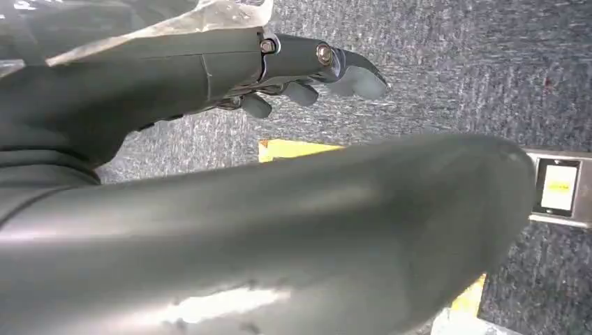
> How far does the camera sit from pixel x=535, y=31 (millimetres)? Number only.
482
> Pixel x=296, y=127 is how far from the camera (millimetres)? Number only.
727
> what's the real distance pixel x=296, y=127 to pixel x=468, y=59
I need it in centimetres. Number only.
38.0
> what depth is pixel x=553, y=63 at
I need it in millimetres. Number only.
472
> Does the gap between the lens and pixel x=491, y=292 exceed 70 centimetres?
no
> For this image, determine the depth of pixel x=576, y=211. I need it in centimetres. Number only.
46.3
